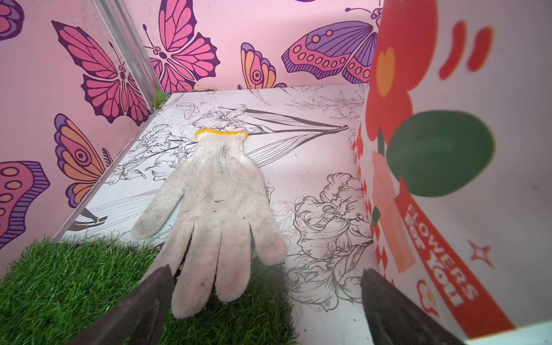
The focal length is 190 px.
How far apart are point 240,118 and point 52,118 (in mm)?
260

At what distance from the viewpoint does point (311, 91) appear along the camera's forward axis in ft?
1.237

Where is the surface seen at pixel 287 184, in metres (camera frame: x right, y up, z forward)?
(0.013, -0.013, 0.235)

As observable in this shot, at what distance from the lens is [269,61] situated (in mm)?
394

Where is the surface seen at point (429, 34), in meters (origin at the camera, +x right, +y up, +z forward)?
(0.059, 0.050, 0.078)

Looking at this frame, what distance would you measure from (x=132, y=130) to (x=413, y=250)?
48.3 centimetres

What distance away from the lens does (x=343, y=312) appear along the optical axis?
0.154m

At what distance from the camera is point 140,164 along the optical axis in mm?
268

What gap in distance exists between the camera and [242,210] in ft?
0.678

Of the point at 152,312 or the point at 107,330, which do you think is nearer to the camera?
the point at 107,330

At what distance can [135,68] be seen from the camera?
381 millimetres

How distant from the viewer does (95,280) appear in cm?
16.2

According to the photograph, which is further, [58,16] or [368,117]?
[58,16]

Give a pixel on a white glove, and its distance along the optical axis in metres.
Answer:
(217, 203), 0.211 metres

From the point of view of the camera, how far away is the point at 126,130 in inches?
14.79

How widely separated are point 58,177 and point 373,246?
1.331ft

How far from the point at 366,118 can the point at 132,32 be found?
448 millimetres

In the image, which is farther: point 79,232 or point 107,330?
point 79,232
